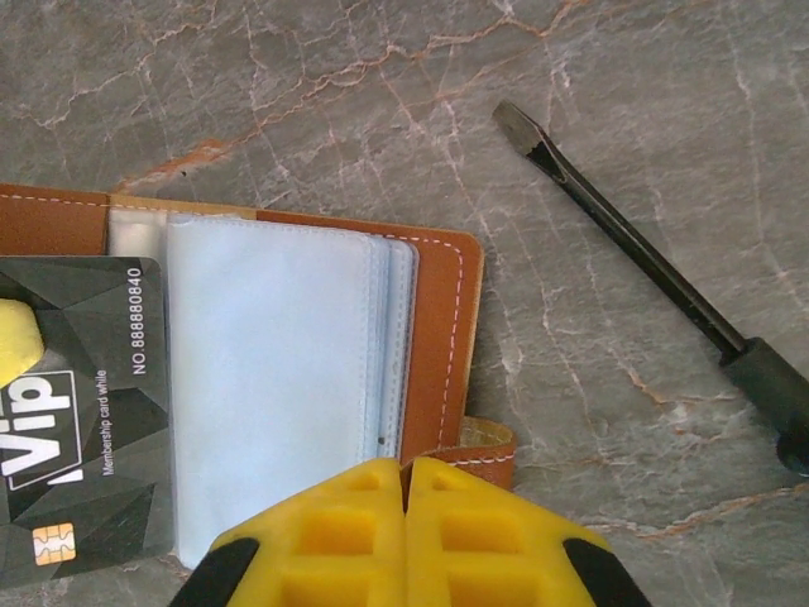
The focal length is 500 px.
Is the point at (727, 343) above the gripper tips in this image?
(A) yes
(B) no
A
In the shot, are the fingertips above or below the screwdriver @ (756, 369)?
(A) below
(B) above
A
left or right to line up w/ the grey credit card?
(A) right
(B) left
B
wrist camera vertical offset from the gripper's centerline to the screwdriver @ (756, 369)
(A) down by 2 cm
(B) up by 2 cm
B
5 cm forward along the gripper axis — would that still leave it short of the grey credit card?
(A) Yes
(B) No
B
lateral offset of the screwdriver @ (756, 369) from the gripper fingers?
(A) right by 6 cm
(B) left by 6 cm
A
